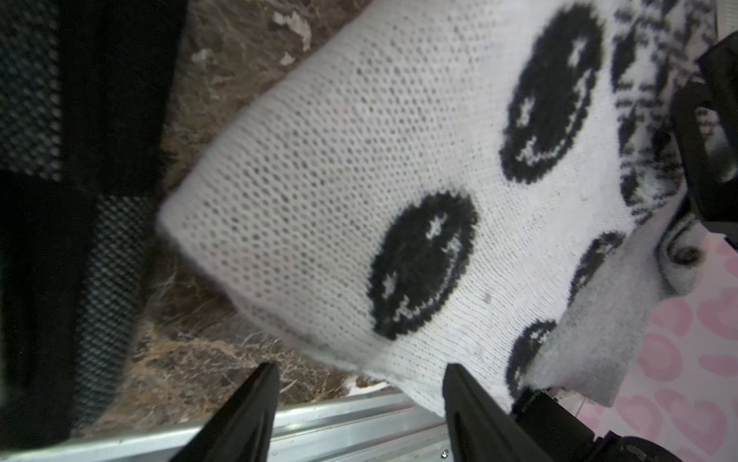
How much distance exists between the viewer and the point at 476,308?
13.3 cm

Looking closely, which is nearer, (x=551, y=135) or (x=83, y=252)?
(x=83, y=252)

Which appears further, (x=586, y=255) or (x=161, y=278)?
(x=586, y=255)

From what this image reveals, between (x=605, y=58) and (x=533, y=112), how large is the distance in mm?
59

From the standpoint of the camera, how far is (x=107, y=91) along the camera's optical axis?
70 millimetres

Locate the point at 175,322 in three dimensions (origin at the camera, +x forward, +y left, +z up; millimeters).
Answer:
(106, 77, -36)

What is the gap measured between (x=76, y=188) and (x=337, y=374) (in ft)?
0.47

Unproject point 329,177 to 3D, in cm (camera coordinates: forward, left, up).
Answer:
(7.4, 0.9, 1.4)

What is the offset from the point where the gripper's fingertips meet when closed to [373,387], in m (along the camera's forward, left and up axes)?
(0.083, -0.008, -0.052)

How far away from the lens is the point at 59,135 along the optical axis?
0.07 meters

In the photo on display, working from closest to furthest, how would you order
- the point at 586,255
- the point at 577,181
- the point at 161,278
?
the point at 161,278 → the point at 577,181 → the point at 586,255

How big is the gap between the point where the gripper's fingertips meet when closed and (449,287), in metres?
0.05

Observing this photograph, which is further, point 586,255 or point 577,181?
point 586,255

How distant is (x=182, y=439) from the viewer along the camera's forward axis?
12.1cm

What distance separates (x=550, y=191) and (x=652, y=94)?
0.10 meters

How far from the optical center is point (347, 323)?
0.10m

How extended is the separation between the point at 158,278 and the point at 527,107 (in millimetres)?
164

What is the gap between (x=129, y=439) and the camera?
0.11 meters

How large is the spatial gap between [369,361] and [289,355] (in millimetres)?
52

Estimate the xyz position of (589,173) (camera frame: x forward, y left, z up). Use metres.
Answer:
(0.152, -0.135, 0.031)

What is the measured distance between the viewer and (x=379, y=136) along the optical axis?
0.08 m

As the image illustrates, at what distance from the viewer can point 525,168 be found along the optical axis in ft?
0.40

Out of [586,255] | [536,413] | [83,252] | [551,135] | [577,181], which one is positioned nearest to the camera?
[83,252]

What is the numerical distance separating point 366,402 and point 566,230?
0.17 m

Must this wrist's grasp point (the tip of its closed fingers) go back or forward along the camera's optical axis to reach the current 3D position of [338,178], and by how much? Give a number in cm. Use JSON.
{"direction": "back", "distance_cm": 2.0}

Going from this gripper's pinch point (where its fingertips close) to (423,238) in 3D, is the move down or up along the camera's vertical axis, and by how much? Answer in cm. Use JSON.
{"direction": "up", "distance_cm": 4.7}

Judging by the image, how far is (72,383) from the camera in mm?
84
